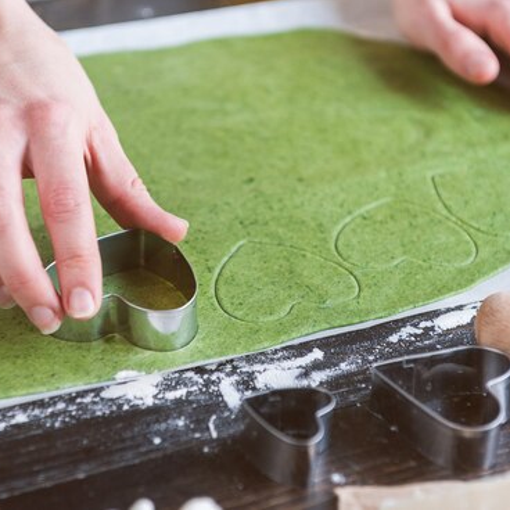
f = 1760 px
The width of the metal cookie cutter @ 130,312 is 6.2 centimetres.
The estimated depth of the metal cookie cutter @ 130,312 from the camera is 74.8 centimetres.
